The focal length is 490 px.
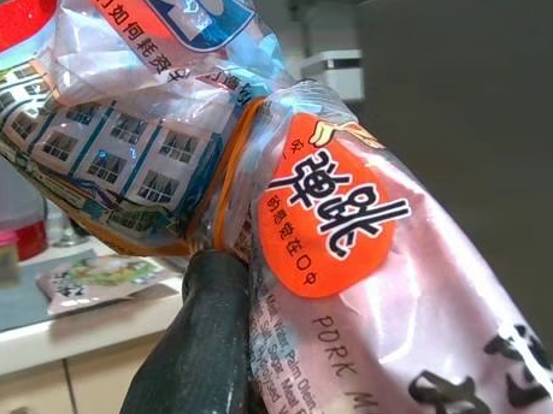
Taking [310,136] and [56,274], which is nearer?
[310,136]

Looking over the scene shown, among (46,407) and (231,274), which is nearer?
(231,274)

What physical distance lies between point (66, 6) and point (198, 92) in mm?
25

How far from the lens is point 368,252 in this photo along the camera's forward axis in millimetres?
61

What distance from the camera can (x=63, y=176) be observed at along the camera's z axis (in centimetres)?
8.3

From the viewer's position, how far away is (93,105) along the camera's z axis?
8.0 centimetres

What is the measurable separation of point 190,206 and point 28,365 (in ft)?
1.499

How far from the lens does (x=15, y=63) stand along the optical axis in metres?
0.077

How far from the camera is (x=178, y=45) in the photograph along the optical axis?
8.4cm

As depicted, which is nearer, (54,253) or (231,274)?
(231,274)

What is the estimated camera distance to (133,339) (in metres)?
0.522

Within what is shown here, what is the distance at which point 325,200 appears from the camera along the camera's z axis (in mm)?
67

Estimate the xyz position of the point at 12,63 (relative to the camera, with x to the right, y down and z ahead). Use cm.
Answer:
(-4.2, -2.3, 7.7)

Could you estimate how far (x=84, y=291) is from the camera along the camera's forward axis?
0.497 metres

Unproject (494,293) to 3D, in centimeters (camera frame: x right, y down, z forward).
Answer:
(2.9, 1.1, 6.5)

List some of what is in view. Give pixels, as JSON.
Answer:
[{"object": "pink pork meat packet", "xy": [395, 341]}]

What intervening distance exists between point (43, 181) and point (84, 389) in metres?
0.488
